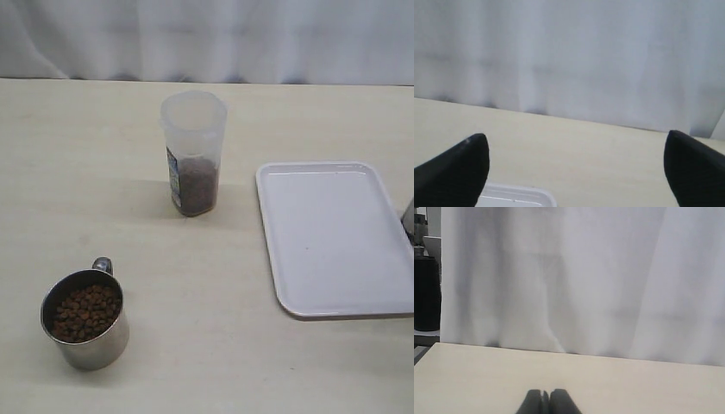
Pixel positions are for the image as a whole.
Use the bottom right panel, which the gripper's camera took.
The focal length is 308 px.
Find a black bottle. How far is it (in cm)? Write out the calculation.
Position in the image: (425, 292)
Edges: (421, 246), (426, 331)
Span in the image = sqrt((426 - 421)^2 + (331 - 246)^2) = 85 px
Actual span ≈ 22.1 cm
Distance = focal length * actual span / span in the image = 308 * 22.1 / 85 = 80.1 cm
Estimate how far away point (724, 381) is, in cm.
65.5
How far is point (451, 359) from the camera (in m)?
0.637
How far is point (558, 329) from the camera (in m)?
0.690
